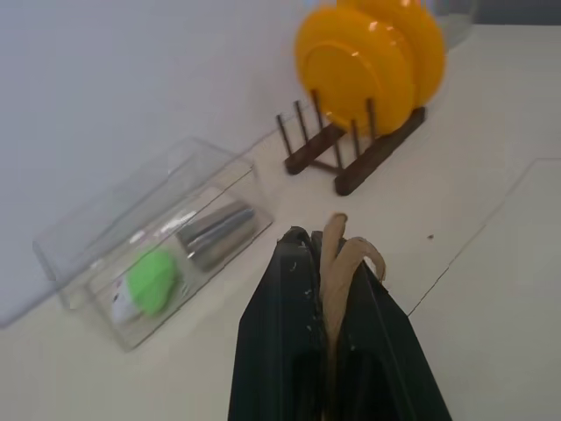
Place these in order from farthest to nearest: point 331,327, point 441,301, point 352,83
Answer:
1. point 352,83
2. point 441,301
3. point 331,327

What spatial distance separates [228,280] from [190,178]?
0.675 feet

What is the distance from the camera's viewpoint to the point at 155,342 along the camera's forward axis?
0.377 meters

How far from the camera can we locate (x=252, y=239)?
439 mm

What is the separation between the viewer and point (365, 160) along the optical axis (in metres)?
0.474

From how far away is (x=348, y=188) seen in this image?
45.1 centimetres

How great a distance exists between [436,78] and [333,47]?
0.150 meters

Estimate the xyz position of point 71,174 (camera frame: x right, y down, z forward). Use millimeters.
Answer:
(-269, -48, 446)

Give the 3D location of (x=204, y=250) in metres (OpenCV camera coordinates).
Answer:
(-0.085, 0.045, 0.397)

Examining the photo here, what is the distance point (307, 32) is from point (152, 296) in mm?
371

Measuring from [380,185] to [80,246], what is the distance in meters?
0.409

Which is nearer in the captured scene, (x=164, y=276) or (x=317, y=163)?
(x=164, y=276)

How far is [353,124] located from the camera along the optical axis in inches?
19.69

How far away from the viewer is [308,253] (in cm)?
7.6

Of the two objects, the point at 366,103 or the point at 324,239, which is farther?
the point at 366,103

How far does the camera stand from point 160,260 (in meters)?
0.376

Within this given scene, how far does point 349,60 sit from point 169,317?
1.207 ft

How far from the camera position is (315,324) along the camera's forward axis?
6.0 centimetres

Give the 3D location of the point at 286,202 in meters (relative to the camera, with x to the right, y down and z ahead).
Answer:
(0.009, -0.013, 0.483)

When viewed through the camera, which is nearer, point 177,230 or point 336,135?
point 177,230

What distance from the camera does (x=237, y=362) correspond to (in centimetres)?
6.0

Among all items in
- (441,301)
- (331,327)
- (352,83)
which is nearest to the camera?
(331,327)

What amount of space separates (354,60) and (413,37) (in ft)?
0.281
